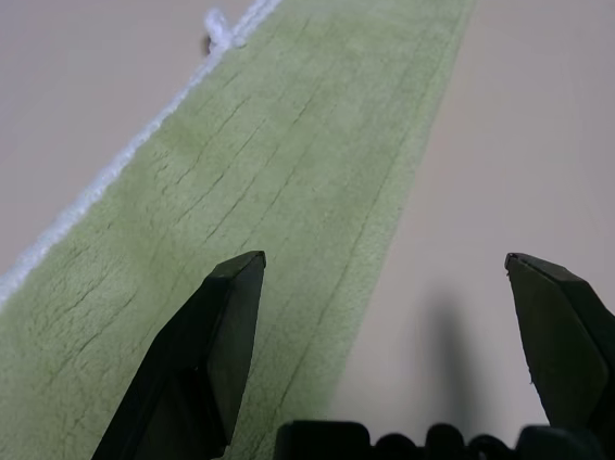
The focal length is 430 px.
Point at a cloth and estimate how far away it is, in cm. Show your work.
Location: (270, 177)
Edge pixels: (119, 175), (379, 271)
Apparent size = √((379 - 119)² + (271 - 175)²) = 277 px
True size ≈ 10.9 cm
Depth = focal length × true size / apparent size = 430 × 10.9 / 277 = 16.9 cm
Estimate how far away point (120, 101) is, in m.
0.193
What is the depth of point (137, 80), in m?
0.201
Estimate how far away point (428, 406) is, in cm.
14.2
